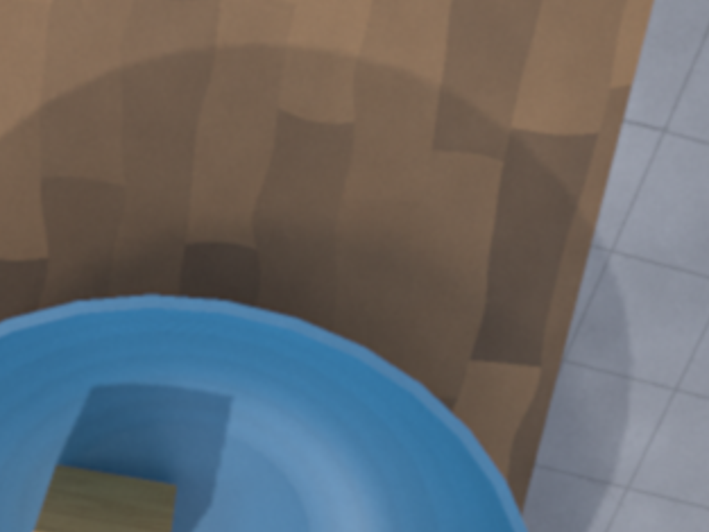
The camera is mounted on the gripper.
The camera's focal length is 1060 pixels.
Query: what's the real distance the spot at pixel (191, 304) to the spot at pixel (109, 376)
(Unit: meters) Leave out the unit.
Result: 0.059
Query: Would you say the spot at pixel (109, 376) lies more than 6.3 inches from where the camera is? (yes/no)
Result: yes
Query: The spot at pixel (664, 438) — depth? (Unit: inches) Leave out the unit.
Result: 12.5
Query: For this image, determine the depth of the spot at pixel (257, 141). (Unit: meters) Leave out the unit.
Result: 0.275
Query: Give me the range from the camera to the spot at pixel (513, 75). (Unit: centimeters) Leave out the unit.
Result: 27.5
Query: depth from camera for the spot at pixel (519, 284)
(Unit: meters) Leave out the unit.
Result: 0.295
